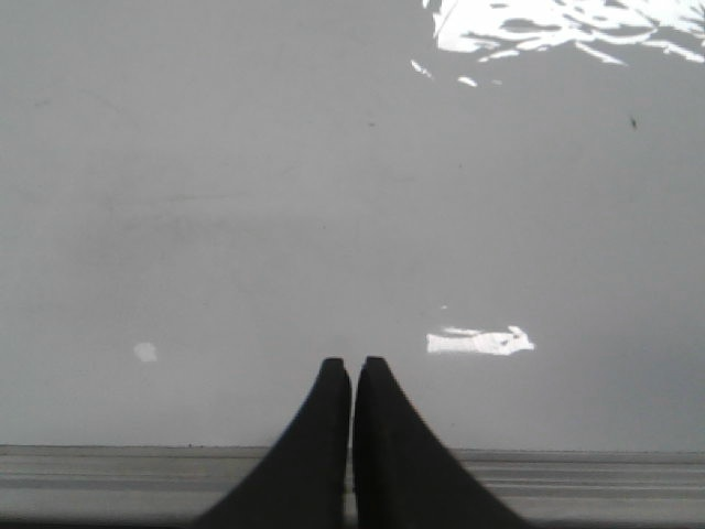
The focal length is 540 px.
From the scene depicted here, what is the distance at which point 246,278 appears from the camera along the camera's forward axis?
0.17 m

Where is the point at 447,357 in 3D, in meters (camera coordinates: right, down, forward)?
(0.029, 0.035, 0.164)

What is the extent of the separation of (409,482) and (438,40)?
0.475ft

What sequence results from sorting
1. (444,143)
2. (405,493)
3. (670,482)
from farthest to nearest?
(444,143)
(670,482)
(405,493)

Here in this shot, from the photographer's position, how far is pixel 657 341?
0.16 m

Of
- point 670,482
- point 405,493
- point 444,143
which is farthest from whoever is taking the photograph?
point 444,143

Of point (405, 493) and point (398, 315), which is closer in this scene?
point (405, 493)

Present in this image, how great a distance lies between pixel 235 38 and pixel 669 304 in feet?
0.52

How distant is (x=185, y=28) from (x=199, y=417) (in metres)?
0.12

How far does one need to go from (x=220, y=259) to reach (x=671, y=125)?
0.14 meters

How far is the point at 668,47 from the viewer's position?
17.1 cm

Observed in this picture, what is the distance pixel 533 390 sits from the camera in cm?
16.1

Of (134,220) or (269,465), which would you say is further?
(134,220)

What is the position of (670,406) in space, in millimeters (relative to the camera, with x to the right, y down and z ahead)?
(91, 47, 157)

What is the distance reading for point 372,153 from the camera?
17.4 cm

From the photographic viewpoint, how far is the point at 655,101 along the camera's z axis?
16.9 centimetres

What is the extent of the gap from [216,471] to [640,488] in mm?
112

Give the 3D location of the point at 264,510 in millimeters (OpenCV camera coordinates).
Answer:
(-10, 31, 63)

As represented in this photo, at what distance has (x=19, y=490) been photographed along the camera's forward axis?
0.493 ft

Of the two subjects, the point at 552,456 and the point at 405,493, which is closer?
the point at 405,493

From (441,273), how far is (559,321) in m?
0.04

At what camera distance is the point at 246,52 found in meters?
0.18

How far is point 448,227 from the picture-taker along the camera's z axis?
0.557 feet
